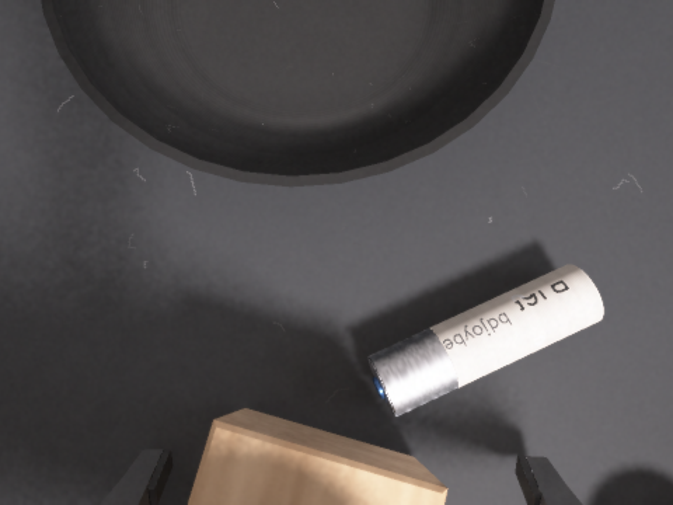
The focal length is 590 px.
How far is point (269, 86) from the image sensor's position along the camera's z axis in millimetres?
189

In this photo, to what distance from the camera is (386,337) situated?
0.177 metres

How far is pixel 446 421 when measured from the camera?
0.172 meters

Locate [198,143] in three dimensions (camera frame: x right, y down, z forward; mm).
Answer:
(-39, -31, 166)

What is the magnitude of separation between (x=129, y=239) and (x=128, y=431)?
0.058 m

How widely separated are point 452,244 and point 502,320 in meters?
0.032

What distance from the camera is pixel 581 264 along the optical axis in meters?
0.183

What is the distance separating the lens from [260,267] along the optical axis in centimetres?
18.1

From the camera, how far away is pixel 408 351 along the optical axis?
0.526 ft

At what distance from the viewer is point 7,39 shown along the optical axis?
196 mm

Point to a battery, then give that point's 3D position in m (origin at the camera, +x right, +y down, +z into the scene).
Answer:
[485, 338], at (0.040, 0.023, 0.159)

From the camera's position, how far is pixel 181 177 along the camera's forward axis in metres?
0.187

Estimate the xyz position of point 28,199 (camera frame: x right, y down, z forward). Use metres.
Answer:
(-0.098, -0.017, 0.184)

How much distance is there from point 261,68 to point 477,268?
0.310ft

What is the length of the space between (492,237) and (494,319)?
3.3cm
